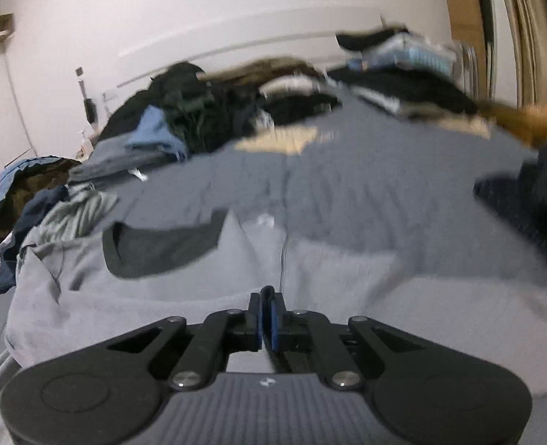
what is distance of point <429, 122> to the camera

65.1 centimeters or so.

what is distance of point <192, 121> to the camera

68.7 centimeters or so.

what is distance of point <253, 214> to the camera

40.3 centimeters or so.

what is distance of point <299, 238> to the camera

33.2 centimeters or so.

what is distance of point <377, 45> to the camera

72.7 centimeters or so.

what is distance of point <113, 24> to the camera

123.6 centimeters or so.

